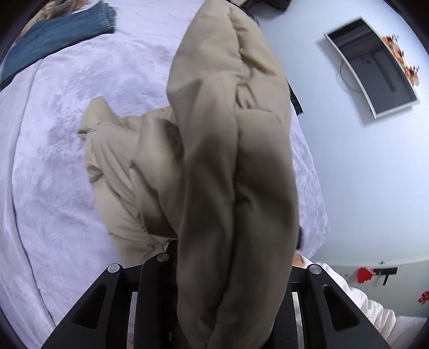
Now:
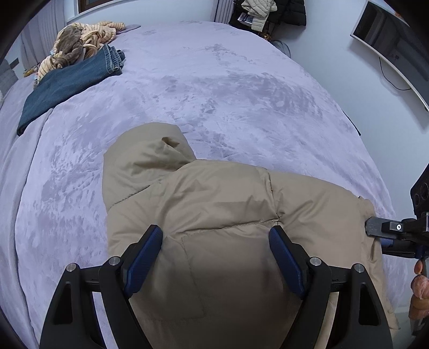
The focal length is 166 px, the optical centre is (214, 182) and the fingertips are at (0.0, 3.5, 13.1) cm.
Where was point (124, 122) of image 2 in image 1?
[130, 80]
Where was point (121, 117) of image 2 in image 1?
[126, 75]
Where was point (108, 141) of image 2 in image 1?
[118, 93]
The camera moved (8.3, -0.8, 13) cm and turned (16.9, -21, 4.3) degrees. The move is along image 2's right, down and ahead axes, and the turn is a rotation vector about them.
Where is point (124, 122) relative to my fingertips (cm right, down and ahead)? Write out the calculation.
Match in image 1: (130, 80)
Lens distortion: too large to triangulate
Depth by eye ~ 25.3 cm
Right of the camera ~ -16.2 cm
Down from the camera ~ -10.9 cm
Offset = (right, down, depth) - fingertips = (-16.2, -10.9, 25.3) - (0.0, 3.5, 13.1) = (-16.2, -14.4, 12.2) cm
Is that point where the fingertips would close? no
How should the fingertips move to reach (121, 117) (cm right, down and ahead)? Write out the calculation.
Match in image 1: (126, 75)
Lens distortion: too large to triangulate
Depth by eye ~ 25.9 cm
Right of the camera ~ -17.5 cm
Down from the camera ~ -12.3 cm
Offset = (right, down, depth) - fingertips = (-17.5, -12.3, 25.9) - (0.0, 3.5, 13.1) = (-17.5, -15.8, 12.8) cm
Is that point where the fingertips would close? no
